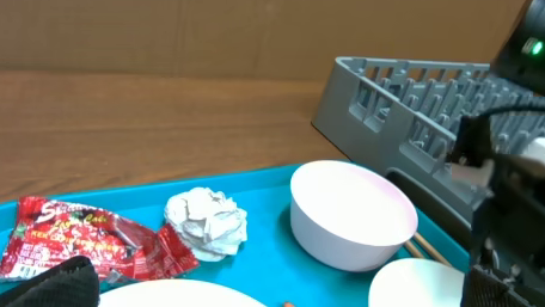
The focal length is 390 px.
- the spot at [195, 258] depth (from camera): 28 centimeters
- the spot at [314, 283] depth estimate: 32 centimeters
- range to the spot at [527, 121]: 63 centimeters
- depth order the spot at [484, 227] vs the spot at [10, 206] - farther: the spot at [10, 206]
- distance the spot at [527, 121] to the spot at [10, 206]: 71 centimeters
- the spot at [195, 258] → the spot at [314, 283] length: 10 centimeters
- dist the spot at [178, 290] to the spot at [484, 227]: 21 centimeters
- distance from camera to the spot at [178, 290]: 26 centimeters
